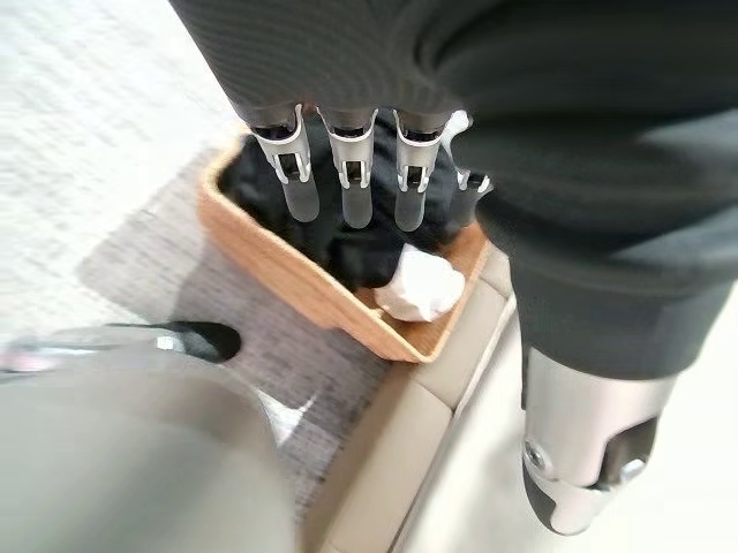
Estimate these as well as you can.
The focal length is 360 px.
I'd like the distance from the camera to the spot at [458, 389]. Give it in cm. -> approx. 50.2 cm
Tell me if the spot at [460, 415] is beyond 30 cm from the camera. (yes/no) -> yes
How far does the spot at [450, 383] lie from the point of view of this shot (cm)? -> approx. 50.3 cm
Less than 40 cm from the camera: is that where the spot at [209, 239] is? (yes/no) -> no
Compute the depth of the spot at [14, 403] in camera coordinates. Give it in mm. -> approx. 132 mm
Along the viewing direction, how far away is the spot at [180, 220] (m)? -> approx. 0.571 m
